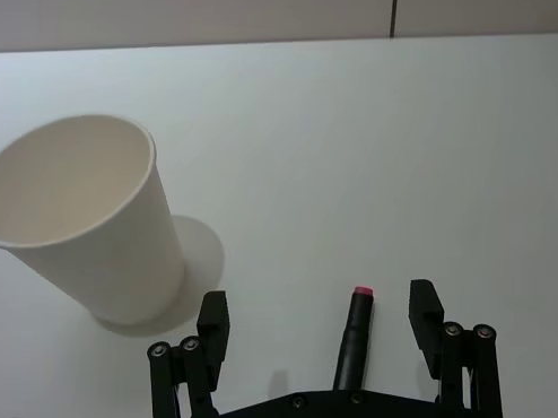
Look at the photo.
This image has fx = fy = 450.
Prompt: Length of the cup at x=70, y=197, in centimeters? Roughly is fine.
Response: 12

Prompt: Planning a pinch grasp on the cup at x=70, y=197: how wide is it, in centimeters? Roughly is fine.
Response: 9

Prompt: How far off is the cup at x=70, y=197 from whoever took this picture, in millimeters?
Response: 261

